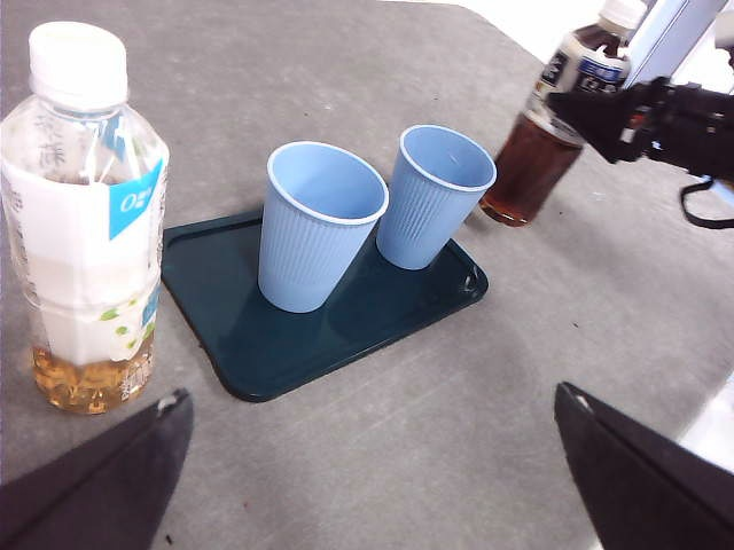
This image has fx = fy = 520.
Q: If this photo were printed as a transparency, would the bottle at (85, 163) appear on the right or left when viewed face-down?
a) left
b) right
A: b
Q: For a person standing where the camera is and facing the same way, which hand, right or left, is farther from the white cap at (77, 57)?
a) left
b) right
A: b
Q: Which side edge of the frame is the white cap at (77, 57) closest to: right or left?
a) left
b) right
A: a
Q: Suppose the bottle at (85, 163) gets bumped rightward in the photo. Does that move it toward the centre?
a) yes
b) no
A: a
